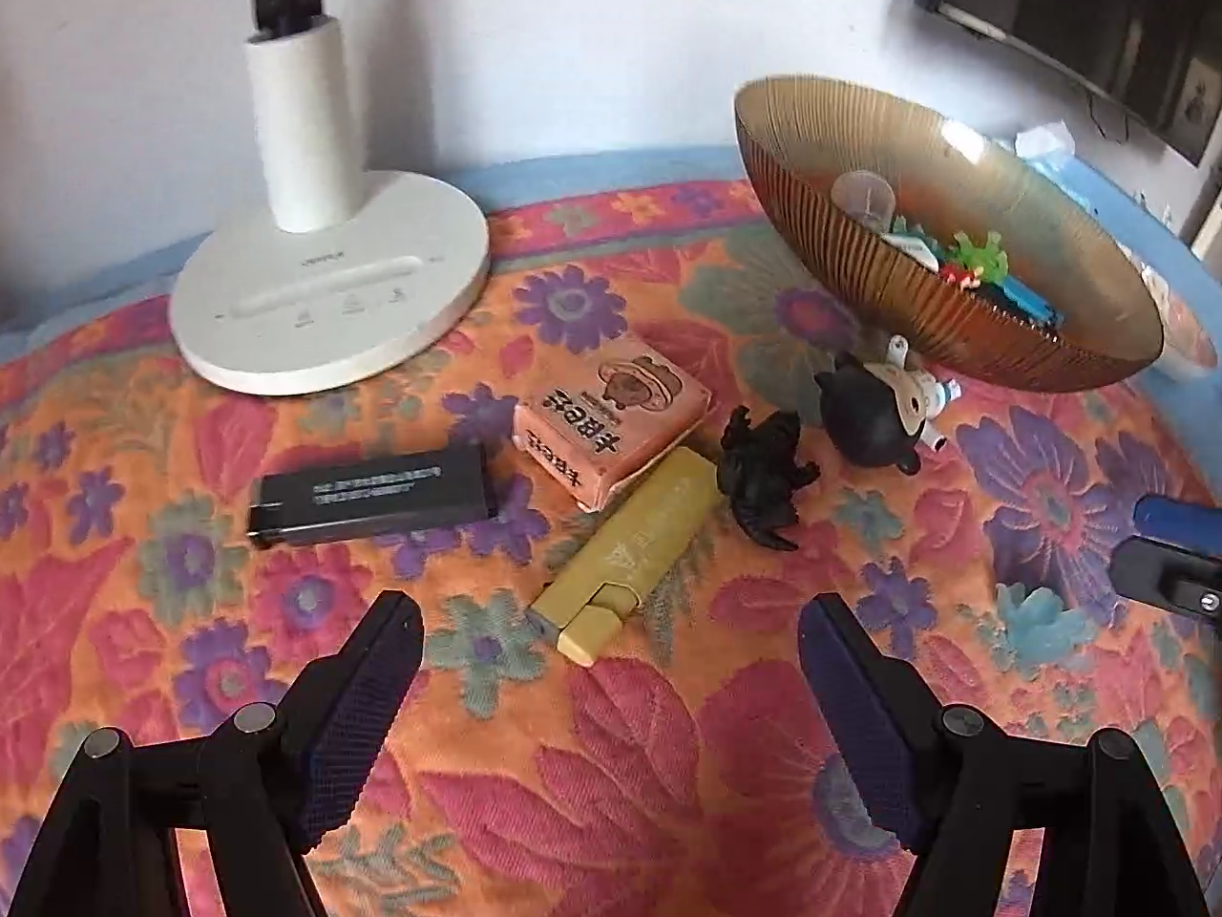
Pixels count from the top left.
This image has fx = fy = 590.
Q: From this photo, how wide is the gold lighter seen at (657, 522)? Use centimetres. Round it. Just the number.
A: 2
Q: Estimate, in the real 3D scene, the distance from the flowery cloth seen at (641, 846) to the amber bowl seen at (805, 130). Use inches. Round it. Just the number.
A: 15
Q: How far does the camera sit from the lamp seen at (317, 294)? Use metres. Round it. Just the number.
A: 0.22
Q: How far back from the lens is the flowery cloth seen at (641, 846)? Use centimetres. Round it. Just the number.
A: 12
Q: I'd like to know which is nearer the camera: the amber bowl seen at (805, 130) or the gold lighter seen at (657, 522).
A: gold lighter
